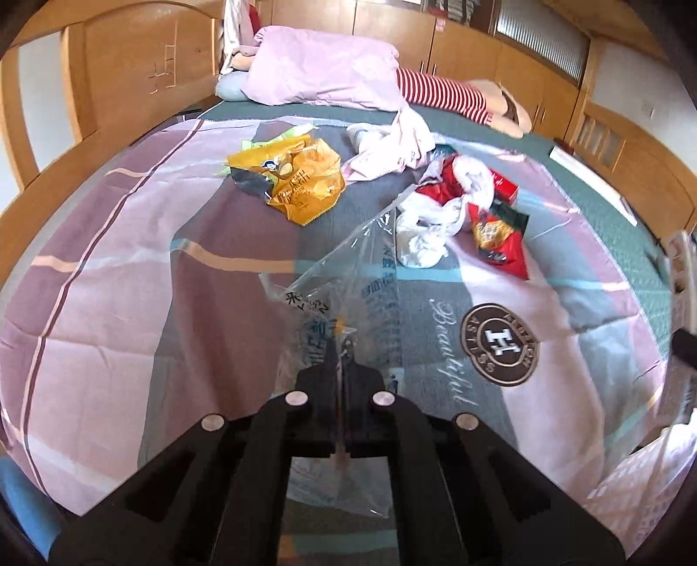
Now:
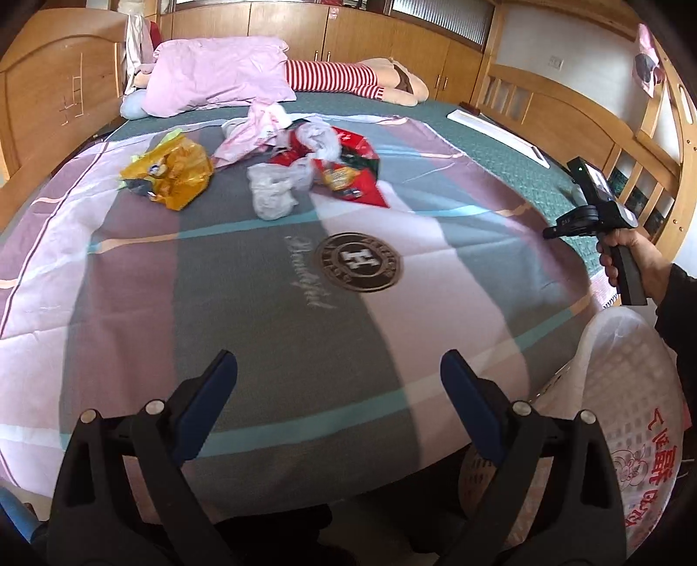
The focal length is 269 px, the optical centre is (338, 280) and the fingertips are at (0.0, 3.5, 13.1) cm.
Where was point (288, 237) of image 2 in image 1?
[433, 300]
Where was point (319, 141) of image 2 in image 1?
[475, 181]
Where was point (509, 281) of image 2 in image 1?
[613, 373]
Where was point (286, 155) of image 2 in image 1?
[438, 188]
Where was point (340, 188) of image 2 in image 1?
[487, 244]
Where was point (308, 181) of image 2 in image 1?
[457, 229]
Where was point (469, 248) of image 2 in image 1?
[587, 333]
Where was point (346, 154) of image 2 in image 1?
[495, 201]
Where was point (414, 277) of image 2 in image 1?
[546, 370]
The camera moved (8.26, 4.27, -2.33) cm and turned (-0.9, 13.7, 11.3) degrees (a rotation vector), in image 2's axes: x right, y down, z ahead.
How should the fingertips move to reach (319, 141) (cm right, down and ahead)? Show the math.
Match in image 1: (475, 181)
Lens distortion: too large to triangulate
Depth ≈ 29.1 cm
Right of the camera ≈ -2.2 cm
Down from the camera ≈ -16.7 cm
From the fingertips = (right, down, depth) − fingertips = (-2.2, -16.7, 29.1) − (0.0, 3.5, 13.1) = (-2.2, -20.2, 16.0) cm
If I closed now, would that point be between the fingertips? no
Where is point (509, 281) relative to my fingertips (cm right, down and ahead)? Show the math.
Match in image 1: (613, 373)
Lens distortion: too large to triangulate
Depth ≈ 26.0 cm
Right of the camera ≈ 19.5 cm
Down from the camera ≈ 0.1 cm
From the fingertips = (right, down, depth) − fingertips = (19.5, 0.1, 26.0) − (0.0, 3.5, 13.1) = (19.5, -3.4, 12.9) cm
If I closed now, would that point be between the fingertips? no
